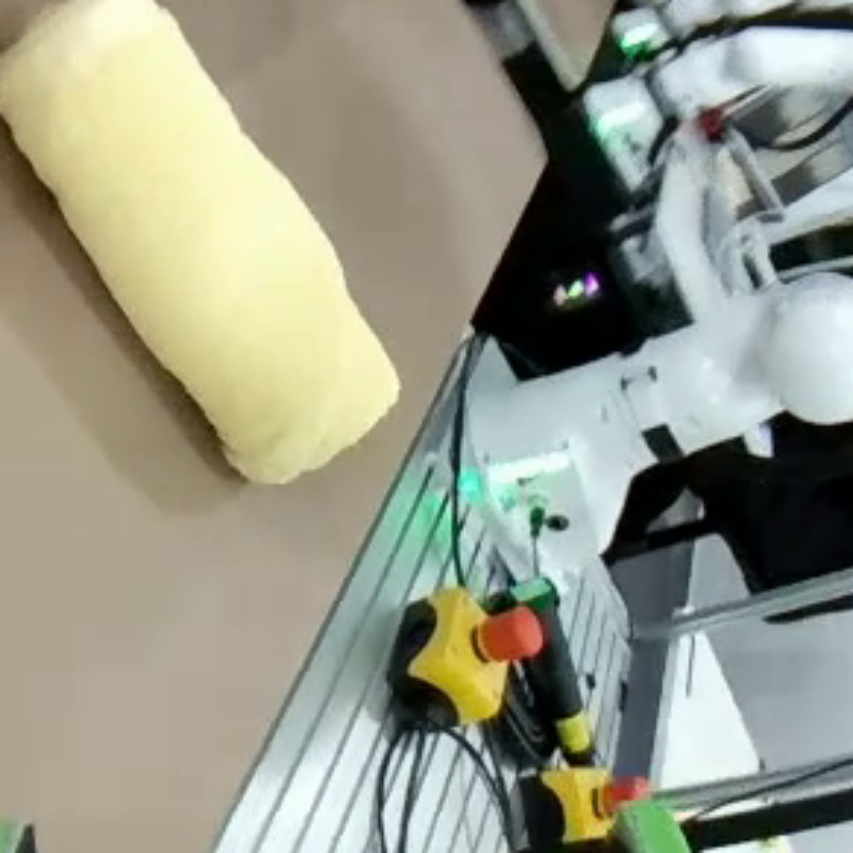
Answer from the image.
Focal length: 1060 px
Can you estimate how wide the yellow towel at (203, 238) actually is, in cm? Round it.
Approx. 8 centimeters
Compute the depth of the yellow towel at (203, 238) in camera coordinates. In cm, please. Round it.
Approx. 39 centimeters
